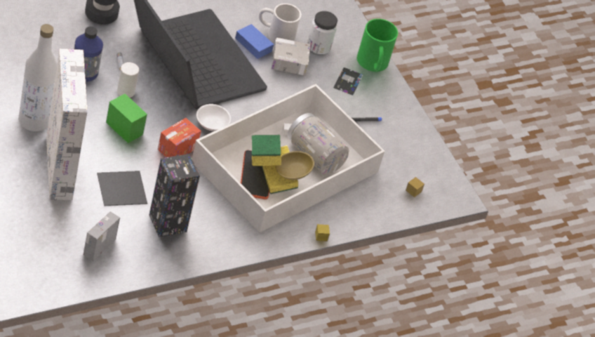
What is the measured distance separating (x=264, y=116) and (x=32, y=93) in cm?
57.4

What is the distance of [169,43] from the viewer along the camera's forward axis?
4.98 m

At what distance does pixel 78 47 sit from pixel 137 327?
0.98 meters

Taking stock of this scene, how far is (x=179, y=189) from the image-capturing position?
466.1 cm

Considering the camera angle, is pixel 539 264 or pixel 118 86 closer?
pixel 118 86

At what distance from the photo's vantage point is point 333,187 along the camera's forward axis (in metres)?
4.93

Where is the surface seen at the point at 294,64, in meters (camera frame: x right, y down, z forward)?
(-0.008, -0.260, 5.198)

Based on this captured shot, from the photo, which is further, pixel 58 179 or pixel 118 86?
pixel 118 86

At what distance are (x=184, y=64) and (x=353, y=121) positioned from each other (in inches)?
17.29

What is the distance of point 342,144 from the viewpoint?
16.265ft

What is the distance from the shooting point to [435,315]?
19.301ft

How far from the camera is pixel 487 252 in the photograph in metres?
6.09

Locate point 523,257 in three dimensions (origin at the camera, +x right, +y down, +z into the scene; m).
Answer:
(0.666, 0.261, 6.103)

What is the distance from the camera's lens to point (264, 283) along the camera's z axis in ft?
19.17

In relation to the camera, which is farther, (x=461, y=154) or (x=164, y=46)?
(x=461, y=154)

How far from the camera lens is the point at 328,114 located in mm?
5100

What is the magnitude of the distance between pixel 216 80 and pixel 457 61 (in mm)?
1666
